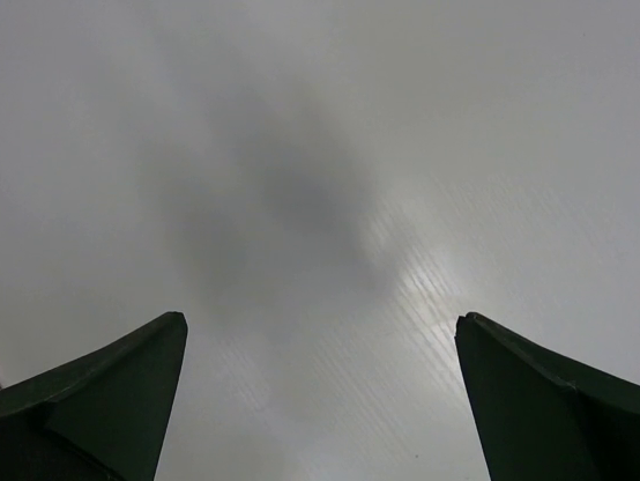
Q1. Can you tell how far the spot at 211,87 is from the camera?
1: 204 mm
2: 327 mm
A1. 2

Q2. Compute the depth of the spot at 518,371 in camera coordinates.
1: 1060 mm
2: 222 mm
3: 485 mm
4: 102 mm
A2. 4

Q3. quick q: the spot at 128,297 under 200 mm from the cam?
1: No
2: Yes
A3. 1

